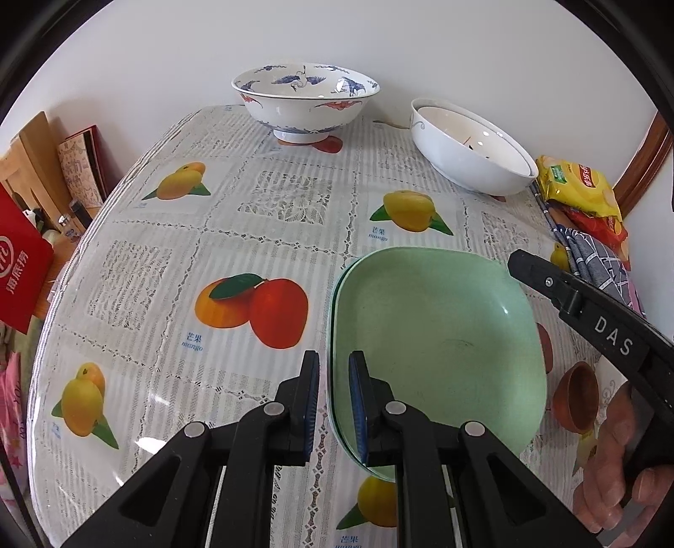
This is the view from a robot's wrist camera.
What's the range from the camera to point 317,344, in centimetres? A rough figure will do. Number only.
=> 17
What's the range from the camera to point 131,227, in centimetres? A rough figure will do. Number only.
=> 20
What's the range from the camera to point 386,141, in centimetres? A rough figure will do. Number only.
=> 32
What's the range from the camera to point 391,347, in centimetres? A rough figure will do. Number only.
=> 14
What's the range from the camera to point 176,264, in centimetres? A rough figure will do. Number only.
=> 19
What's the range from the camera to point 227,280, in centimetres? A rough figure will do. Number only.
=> 18
